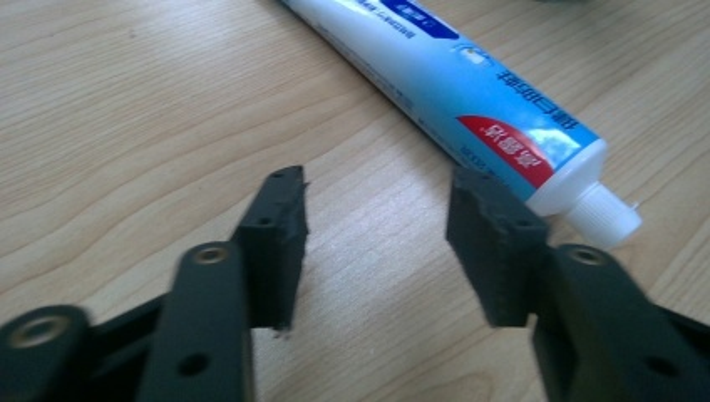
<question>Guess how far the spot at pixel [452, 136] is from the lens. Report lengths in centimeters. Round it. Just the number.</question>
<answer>14</answer>
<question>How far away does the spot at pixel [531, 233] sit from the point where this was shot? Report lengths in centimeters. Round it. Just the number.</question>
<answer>7</answer>
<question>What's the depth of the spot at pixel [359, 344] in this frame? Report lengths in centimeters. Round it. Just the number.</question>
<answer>12</answer>
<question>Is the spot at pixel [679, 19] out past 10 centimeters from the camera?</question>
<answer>Yes.</answer>
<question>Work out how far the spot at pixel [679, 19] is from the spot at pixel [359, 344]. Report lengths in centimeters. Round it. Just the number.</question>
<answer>26</answer>
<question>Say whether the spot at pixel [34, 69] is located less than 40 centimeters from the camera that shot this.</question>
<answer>Yes.</answer>
